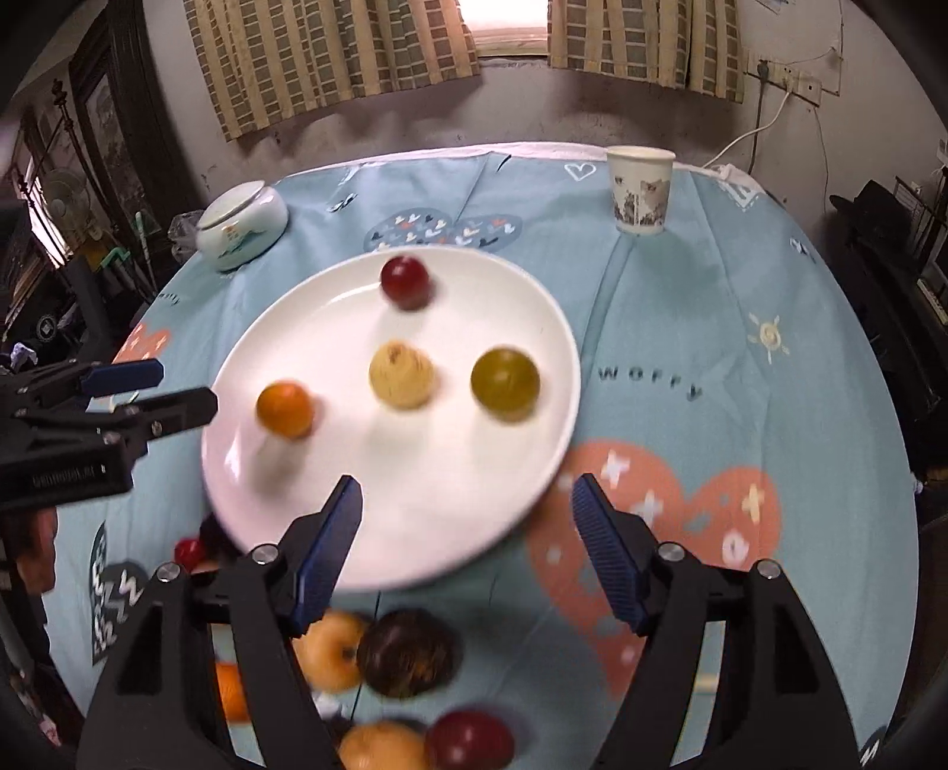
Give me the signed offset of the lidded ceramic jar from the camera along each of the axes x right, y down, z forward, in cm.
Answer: (-28.1, -19.5, 35.3)
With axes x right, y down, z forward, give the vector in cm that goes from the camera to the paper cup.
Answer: (15.7, -18.0, 27.2)
